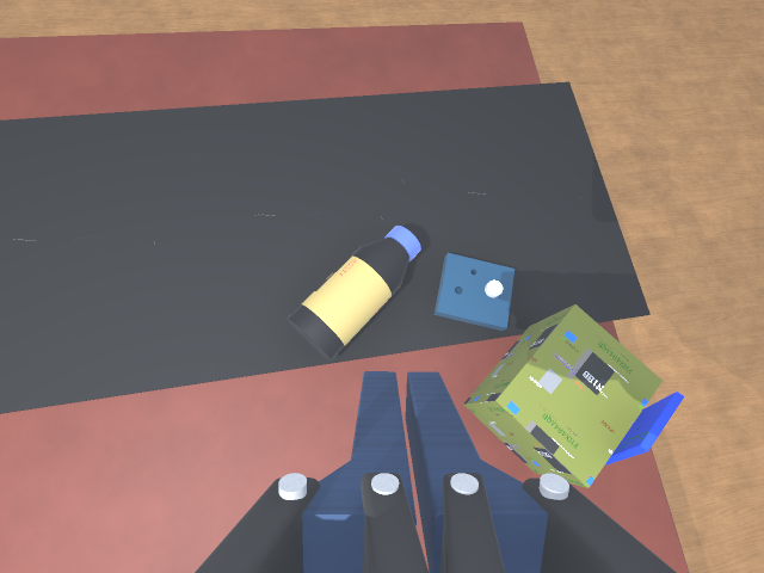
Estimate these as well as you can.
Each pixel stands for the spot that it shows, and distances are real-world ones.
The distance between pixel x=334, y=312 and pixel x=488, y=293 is 135 millimetres.
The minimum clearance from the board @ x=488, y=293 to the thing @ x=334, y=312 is 27 millimetres.
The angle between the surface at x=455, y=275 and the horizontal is 0°.
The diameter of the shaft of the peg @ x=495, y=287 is 14 millimetres.
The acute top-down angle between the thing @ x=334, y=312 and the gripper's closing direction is 48°.
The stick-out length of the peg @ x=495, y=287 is 6 millimetres.
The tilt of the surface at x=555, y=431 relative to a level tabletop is 0°.
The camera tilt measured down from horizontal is 72°.
